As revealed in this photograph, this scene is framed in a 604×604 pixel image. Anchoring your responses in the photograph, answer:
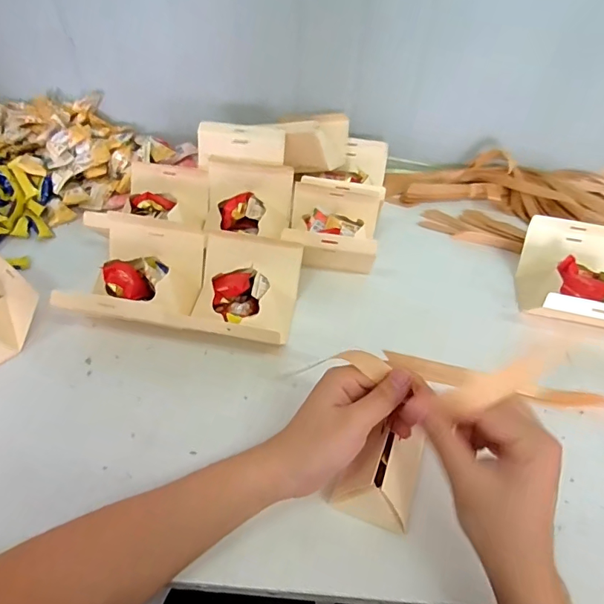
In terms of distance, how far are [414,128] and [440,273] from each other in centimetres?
30.6

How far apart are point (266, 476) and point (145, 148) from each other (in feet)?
2.014

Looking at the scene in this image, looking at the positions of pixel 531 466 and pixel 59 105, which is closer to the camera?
pixel 531 466

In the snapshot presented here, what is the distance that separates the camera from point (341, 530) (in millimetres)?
423

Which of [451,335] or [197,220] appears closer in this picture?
[451,335]

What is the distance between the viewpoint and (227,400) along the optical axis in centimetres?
49.7

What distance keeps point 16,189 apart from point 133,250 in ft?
0.821

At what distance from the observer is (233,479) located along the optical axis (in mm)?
356

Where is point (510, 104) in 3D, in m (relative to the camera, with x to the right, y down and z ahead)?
(0.355, -0.337, 0.780)

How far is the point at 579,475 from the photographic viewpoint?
0.457 metres

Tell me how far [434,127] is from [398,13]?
19.4 centimetres

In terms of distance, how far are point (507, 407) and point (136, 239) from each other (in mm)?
478

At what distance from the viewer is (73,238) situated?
686mm

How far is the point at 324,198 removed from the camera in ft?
2.238

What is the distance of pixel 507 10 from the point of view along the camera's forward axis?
0.697 meters

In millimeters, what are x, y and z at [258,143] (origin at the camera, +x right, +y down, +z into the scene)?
(-62, -229, 661)

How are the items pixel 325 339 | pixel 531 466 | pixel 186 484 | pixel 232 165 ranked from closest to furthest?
pixel 531 466 → pixel 186 484 → pixel 325 339 → pixel 232 165

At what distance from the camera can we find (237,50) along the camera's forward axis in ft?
2.470

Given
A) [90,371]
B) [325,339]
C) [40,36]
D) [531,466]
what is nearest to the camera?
[531,466]

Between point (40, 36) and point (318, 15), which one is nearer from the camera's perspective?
point (318, 15)

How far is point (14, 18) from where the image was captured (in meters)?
0.745

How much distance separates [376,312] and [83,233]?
0.455 meters

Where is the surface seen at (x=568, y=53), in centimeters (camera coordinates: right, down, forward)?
(42.9, -40.0, 73.4)
